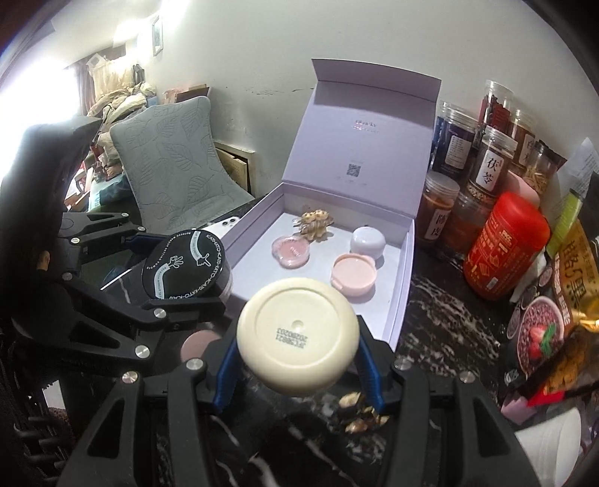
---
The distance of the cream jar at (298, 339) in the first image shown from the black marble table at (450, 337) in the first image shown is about 26 cm.
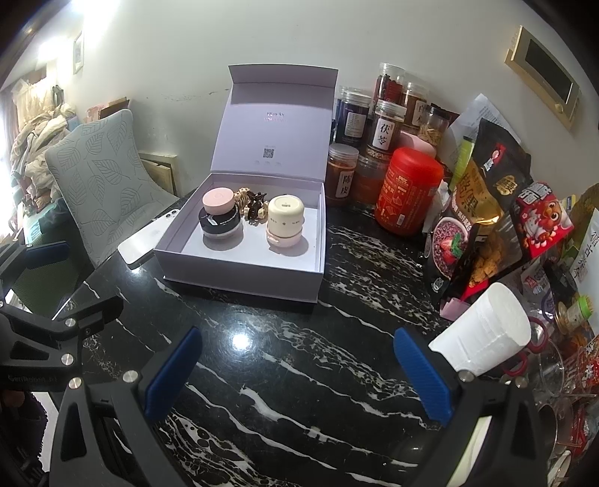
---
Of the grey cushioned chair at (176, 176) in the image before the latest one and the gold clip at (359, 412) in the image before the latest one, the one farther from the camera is the grey cushioned chair.
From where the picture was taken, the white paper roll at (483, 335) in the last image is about 16 cm away.
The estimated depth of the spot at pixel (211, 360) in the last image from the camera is 23 cm.
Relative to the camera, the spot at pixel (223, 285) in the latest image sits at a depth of 29 cm.
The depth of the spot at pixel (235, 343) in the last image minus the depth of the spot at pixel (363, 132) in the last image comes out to -16 cm.
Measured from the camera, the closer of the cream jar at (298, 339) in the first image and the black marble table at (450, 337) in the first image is the cream jar.
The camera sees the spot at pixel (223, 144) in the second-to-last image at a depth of 99 cm.
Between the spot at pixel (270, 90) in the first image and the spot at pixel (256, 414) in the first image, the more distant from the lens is the spot at pixel (270, 90) in the first image.
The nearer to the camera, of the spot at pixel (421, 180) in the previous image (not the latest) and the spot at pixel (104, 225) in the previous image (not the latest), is the spot at pixel (104, 225) in the previous image (not the latest).
